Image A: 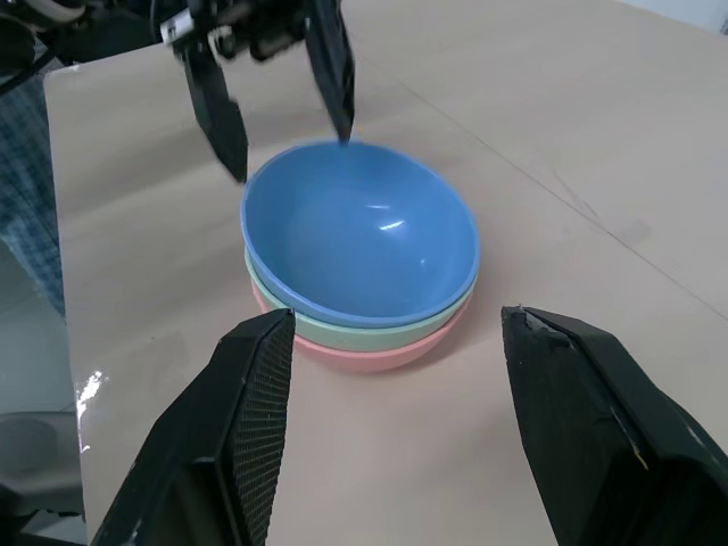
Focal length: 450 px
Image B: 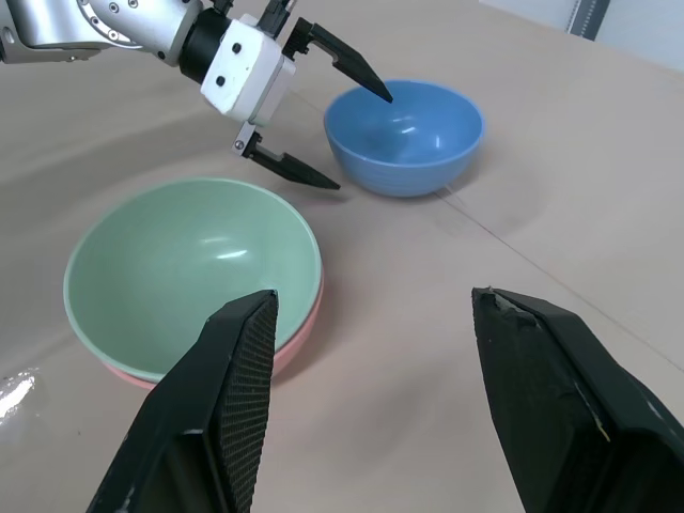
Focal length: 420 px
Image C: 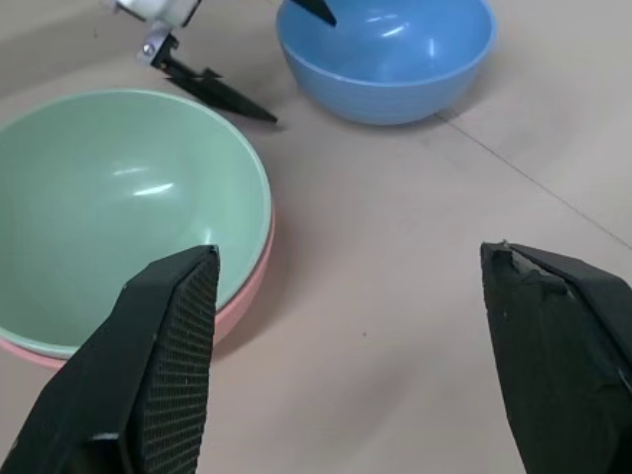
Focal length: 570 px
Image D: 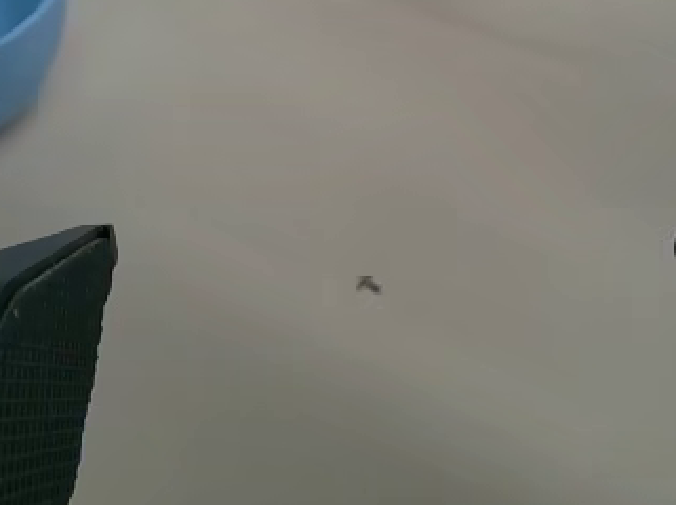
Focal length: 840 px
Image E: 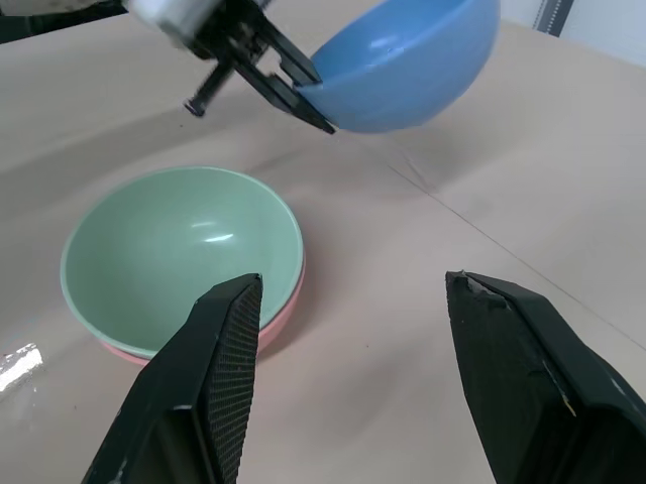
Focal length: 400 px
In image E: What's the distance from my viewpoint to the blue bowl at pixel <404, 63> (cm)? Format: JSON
{"answer_cm": 21.0}
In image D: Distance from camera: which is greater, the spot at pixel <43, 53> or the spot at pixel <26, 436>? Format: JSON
{"answer": "spot at pixel <43, 53>"}
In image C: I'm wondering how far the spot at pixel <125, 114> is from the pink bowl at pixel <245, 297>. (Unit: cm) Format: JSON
{"answer_cm": 10.9}
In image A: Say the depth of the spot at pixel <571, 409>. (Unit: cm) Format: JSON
{"answer_cm": 6.9}
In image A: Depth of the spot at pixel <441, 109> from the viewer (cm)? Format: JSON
{"answer_cm": 46.0}
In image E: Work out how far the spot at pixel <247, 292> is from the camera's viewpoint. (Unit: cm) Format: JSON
{"answer_cm": 8.7}
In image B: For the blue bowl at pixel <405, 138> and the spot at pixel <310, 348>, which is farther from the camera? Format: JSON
{"answer": "blue bowl at pixel <405, 138>"}
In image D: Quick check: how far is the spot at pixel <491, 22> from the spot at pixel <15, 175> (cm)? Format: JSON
{"answer_cm": 21.3}
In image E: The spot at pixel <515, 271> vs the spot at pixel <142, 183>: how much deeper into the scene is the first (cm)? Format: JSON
{"answer_cm": 5.7}
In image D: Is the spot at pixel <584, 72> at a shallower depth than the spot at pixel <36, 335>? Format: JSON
{"answer": false}
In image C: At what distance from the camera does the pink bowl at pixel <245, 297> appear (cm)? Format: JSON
{"answer_cm": 22.3}
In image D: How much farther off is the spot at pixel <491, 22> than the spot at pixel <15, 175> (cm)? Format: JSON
{"answer_cm": 6.8}
